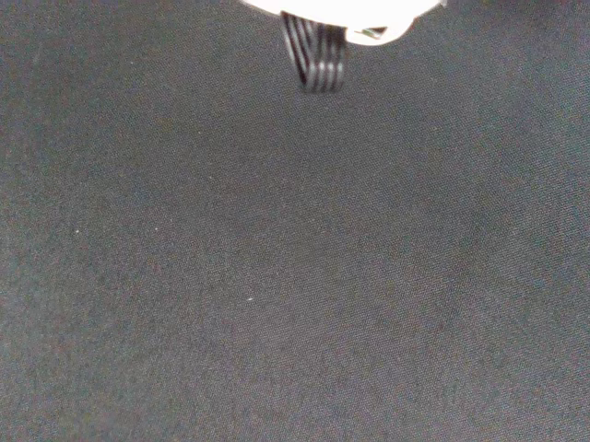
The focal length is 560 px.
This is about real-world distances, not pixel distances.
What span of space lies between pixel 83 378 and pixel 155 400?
0.093ft

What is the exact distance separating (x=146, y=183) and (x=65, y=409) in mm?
90

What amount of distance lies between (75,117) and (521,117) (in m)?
0.17

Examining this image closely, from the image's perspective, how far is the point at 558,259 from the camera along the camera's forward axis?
0.680 ft

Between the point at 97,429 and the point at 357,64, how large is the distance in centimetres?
16.8

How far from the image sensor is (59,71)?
0.709 ft

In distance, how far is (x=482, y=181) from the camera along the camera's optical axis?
0.21m

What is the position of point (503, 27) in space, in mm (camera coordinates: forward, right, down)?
(209, 76, -72)

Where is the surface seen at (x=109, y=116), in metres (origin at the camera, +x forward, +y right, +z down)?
(0.215, -0.071, -0.040)

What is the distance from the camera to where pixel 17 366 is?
0.705ft

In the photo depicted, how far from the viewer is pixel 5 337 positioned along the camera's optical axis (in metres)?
0.21

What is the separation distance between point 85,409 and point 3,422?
3.2 cm

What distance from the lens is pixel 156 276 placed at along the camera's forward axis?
213mm

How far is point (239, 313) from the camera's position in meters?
0.21

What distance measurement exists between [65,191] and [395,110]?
128 mm

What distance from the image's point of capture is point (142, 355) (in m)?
0.21

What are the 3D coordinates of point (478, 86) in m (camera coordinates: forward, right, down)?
(0.210, 0.067, -0.050)

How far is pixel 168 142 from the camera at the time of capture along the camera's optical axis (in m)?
0.21
